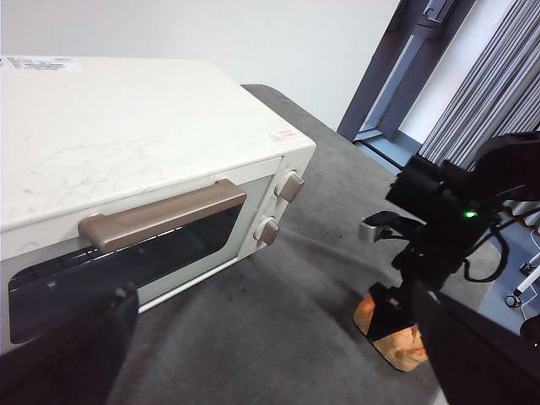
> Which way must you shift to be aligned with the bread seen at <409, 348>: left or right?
Right.
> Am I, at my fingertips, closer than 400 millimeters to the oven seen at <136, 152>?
Yes.
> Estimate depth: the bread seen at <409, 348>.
483 millimeters.
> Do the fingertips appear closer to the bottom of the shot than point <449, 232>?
Yes.
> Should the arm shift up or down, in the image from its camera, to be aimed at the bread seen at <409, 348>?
Down.
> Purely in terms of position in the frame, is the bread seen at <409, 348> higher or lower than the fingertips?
Lower.
